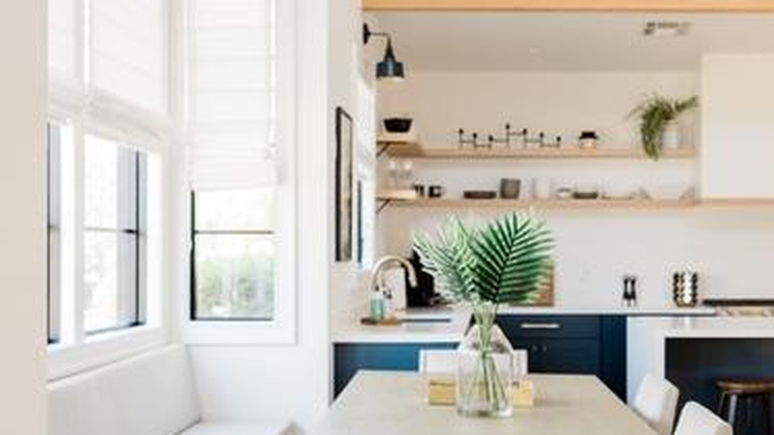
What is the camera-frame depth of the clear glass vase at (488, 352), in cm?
277.9
